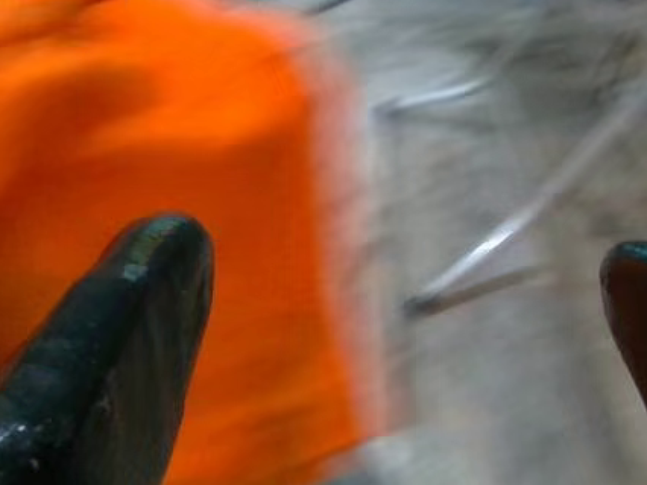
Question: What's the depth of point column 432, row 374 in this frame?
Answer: 85.3 cm.

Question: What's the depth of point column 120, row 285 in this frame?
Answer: 7.5 cm.

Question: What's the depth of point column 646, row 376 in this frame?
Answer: 8.8 cm.

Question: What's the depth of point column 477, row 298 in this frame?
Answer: 91.5 cm.

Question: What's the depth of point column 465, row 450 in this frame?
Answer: 80.0 cm.

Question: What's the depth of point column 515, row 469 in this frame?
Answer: 78.6 cm.

